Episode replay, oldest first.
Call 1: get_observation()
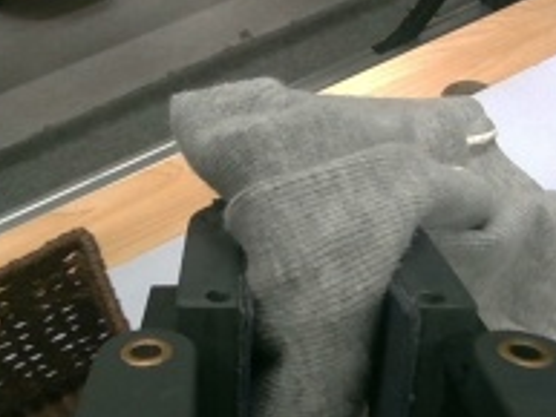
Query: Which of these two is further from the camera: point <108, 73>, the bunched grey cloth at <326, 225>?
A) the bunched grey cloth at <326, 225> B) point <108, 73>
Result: B) point <108, 73>
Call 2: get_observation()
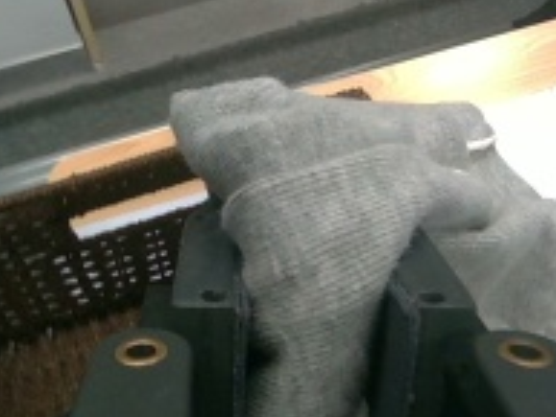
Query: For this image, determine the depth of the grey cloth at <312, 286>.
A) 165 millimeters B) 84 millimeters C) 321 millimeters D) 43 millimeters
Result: B) 84 millimeters
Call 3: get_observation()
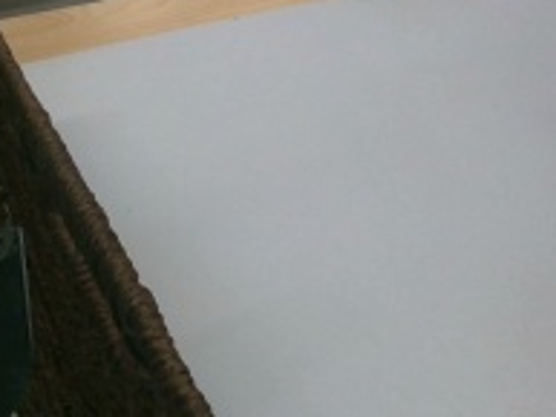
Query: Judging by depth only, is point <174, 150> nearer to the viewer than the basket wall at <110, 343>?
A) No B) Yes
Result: A) No
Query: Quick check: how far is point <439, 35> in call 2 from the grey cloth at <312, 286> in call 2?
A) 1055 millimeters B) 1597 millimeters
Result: B) 1597 millimeters
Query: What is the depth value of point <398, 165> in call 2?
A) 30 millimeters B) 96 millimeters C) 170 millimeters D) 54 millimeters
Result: B) 96 millimeters
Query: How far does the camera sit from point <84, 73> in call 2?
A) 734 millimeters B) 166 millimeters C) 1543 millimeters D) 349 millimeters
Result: C) 1543 millimeters
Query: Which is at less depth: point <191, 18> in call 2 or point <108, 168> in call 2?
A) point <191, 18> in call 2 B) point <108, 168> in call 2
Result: B) point <108, 168> in call 2
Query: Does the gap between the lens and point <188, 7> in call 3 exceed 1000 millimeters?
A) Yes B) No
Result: B) No
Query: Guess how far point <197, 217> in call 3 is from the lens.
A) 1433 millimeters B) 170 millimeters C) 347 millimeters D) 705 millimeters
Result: C) 347 millimeters
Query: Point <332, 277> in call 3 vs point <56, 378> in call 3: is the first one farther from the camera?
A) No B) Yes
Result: B) Yes
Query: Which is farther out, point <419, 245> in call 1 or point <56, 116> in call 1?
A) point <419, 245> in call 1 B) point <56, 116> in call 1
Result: B) point <56, 116> in call 1
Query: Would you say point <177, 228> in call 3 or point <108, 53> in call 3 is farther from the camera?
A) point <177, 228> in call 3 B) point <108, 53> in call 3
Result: B) point <108, 53> in call 3
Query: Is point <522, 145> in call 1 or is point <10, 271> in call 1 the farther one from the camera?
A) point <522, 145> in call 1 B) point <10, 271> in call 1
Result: A) point <522, 145> in call 1
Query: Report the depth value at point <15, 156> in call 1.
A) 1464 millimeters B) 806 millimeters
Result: A) 1464 millimeters
